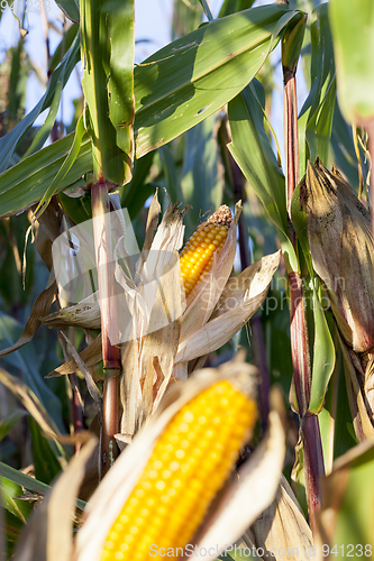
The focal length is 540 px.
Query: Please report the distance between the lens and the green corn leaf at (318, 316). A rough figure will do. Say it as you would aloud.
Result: fifty-four centimetres
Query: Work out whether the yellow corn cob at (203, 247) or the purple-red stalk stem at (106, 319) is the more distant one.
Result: the yellow corn cob
